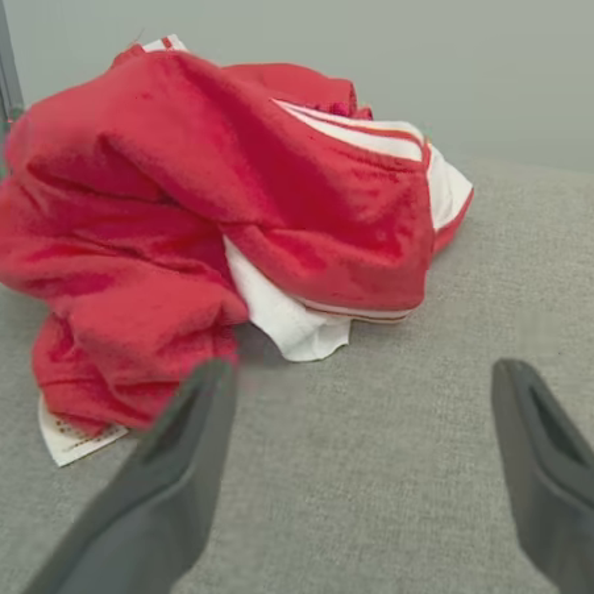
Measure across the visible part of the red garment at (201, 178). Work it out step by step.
True span ≈ 12.2 cm
Edges: (145, 44), (266, 334)
Span in the image = √((266 - 145)² + (334 - 44)²) = 314 px
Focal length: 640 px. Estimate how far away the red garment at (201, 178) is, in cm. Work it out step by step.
Depth = focal length × true span / span in the image = 640 × 12.2 / 314 = 24.9 cm
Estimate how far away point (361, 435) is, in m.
0.240
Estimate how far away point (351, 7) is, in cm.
71.1
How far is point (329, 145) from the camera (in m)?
0.253
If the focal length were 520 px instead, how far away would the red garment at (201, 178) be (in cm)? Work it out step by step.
Depth = focal length × true span / span in the image = 520 × 12.2 / 314 = 20.2 cm
